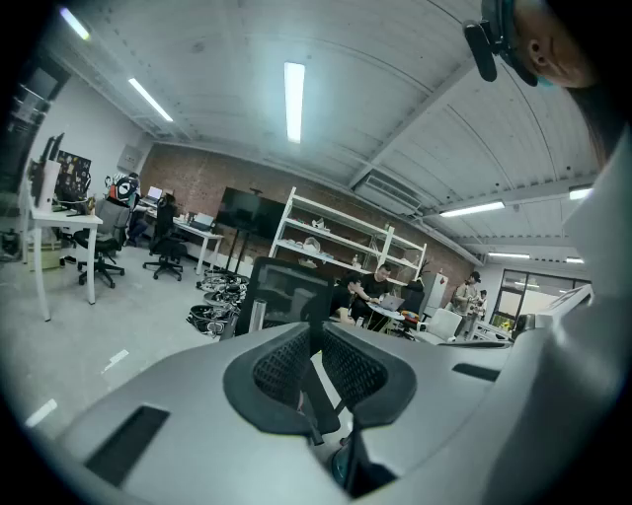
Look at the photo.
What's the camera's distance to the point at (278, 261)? about 86 cm
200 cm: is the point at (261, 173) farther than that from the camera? yep
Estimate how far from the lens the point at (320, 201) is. about 343 cm
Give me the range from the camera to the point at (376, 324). about 203 cm
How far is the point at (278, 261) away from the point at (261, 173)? about 323 cm
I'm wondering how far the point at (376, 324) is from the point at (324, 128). about 324 cm
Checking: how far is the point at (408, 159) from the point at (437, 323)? about 289 cm
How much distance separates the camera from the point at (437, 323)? about 204 cm
